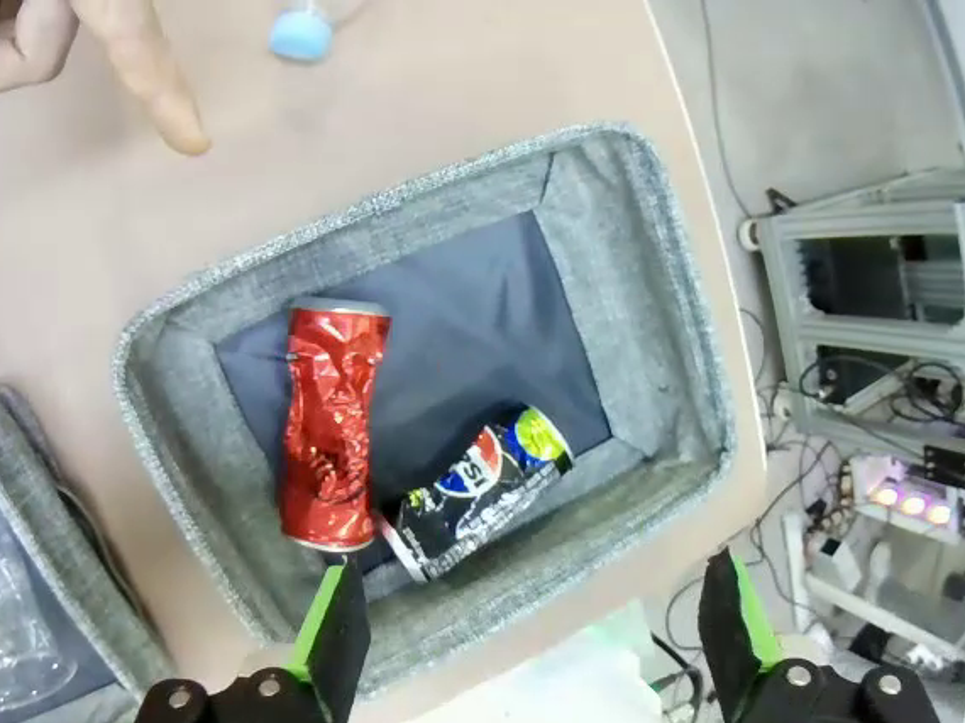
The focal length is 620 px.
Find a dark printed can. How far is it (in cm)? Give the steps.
Pixel: (478, 491)
Edges: (400, 562), (556, 427)
Span in the image = √((556 − 400)² + (562 − 427)²) = 206 px
True span ≈ 11.4 cm
Distance from the camera = focal length × true span / span in the image = 620 × 11.4 / 206 = 34.3 cm
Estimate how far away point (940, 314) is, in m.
1.48
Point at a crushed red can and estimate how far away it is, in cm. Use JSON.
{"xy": [332, 447], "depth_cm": 29.3}
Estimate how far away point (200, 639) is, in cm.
33.4
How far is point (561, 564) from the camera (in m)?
0.34
